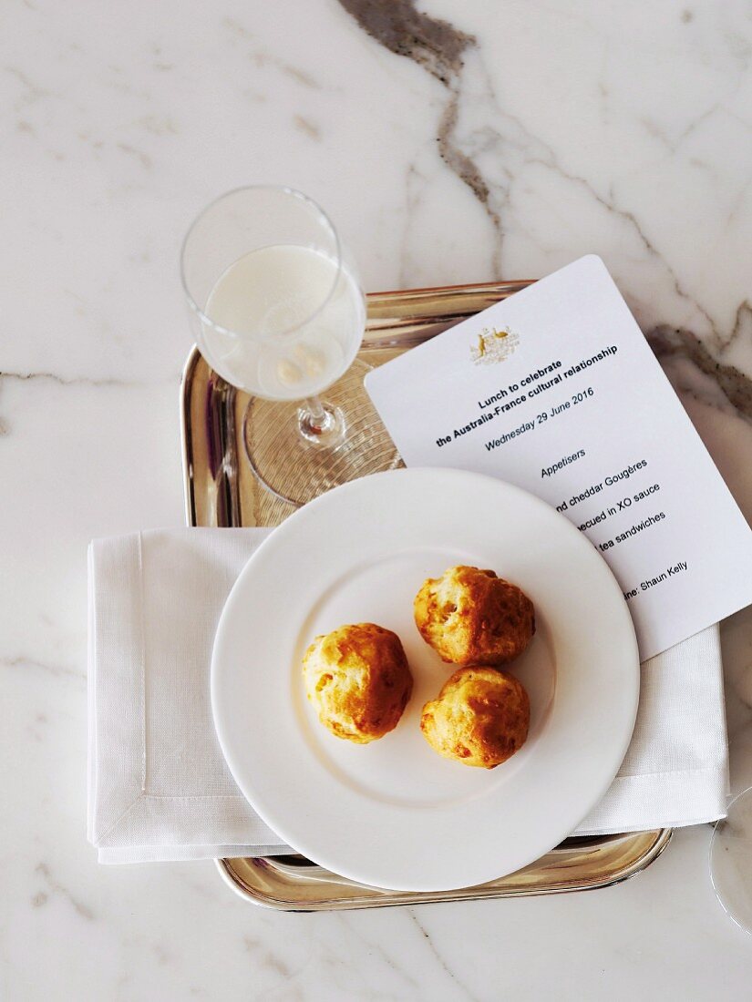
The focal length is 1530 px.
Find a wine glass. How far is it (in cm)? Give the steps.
Pixel: (286, 336)
Edge pixels: (238, 189), (331, 486)
Apparent size = √((331 - 238)² + (486 - 189)²) = 311 px
Physical size ≈ 15.6 cm
Distance = focal length × physical size / apparent size = 1530 × 15.6 / 311 = 76.7 cm
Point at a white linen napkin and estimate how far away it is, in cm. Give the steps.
Pixel: (183, 750)
Edge pixels: (88, 690), (725, 754)
Apparent size = √((725 - 88)² + (754 - 690)²) = 640 px
Physical size ≈ 33.8 cm
Distance = focal length × physical size / apparent size = 1530 × 33.8 / 640 = 80.8 cm
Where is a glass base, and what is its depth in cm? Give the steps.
Pixel: (314, 452)
Edge pixels: (249, 460), (383, 426)
Apparent size = √((383 - 249)² + (460 - 426)²) = 138 px
Physical size ≈ 7.7 cm
Distance = focal length × physical size / apparent size = 1530 × 7.7 / 138 = 85.4 cm
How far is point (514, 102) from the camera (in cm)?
88.1
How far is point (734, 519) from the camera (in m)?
0.818
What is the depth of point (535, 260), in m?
0.874
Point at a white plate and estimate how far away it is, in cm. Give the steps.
Pixel: (398, 770)
Edge pixels: (287, 842), (563, 520)
Apparent size = √((563 - 287)² + (842 - 520)²) = 424 px
Physical size ≈ 22.1 cm
Distance = focal length × physical size / apparent size = 1530 × 22.1 / 424 = 79.7 cm
